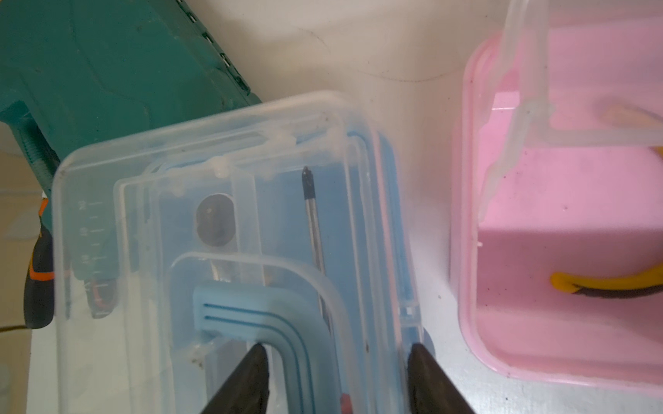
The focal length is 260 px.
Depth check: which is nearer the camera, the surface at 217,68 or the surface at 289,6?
surface at 217,68

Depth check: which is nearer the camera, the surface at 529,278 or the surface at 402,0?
surface at 529,278

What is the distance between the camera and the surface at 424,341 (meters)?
0.188

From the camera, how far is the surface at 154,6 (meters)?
0.202

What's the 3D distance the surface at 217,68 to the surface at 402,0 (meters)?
0.151

